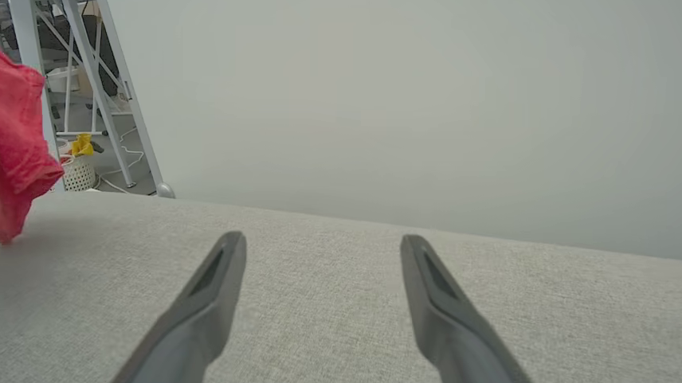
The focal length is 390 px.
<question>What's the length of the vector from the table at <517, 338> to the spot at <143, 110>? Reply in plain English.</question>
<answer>The vector from the table at <517, 338> to the spot at <143, 110> has a length of 73.3 cm.</answer>
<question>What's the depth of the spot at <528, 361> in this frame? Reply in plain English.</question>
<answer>The depth at the spot at <528, 361> is 21.9 cm.</answer>
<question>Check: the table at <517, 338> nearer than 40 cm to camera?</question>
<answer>yes</answer>
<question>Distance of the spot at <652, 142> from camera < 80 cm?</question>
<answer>yes</answer>
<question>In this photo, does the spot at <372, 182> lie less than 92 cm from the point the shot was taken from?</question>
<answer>yes</answer>
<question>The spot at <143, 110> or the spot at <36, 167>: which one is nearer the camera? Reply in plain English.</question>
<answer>The nearer to the camera, of the spot at <143, 110> and the spot at <36, 167>, is the spot at <36, 167>.</answer>
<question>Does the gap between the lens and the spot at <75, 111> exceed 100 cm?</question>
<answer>yes</answer>
